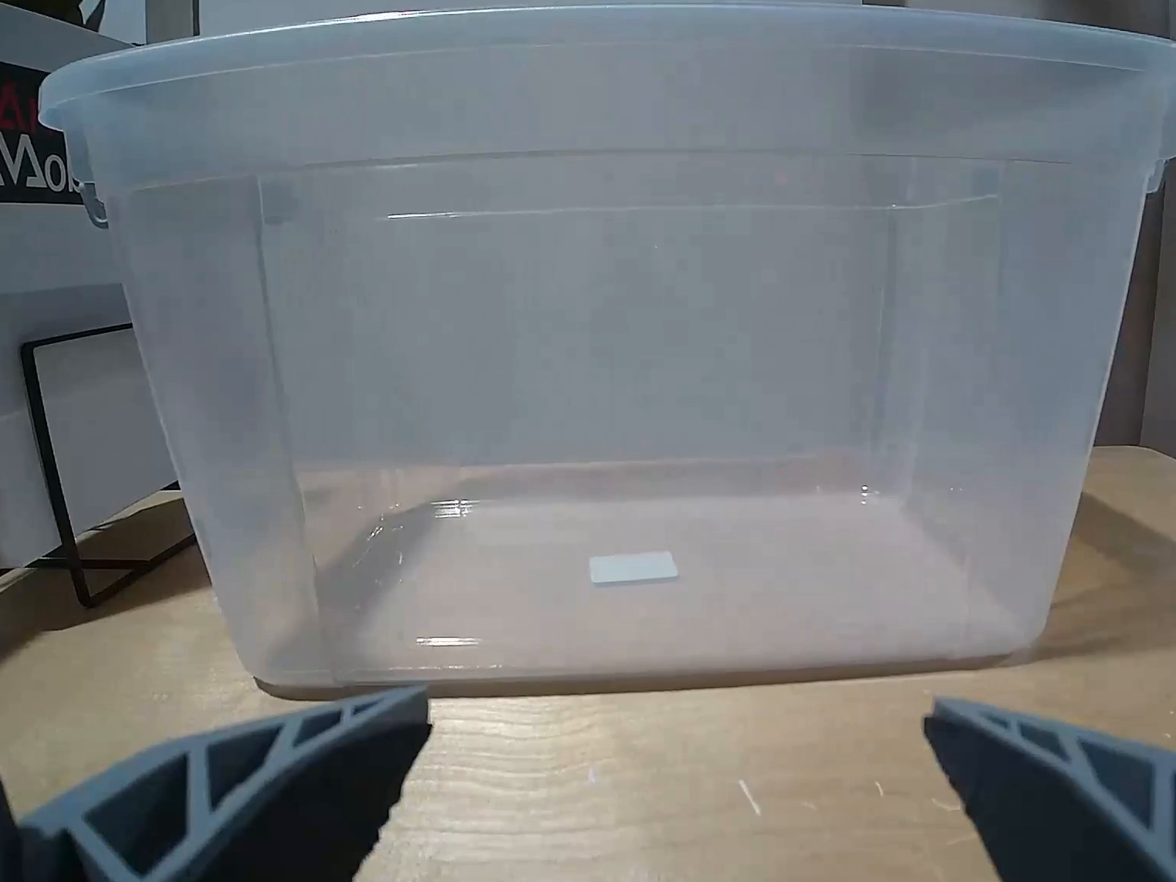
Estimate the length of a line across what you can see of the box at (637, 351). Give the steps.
Actual span ~ 23.0 cm
Opposite edges: (619, 3), (656, 685)
Apparent span = sqrt((656 - 619)**2 + (685 - 3)**2) = 683 px
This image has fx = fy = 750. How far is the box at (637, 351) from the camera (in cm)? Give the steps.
Distance = focal length * actual span / apparent span = 750 * 23.0 / 683 = 25.3 cm
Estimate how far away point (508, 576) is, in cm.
26.8
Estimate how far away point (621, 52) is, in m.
0.199
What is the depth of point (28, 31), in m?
0.281
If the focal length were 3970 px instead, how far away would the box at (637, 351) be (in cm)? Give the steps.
Distance = focal length * actual span / apparent span = 3970 * 23.0 / 683 = 133.7 cm
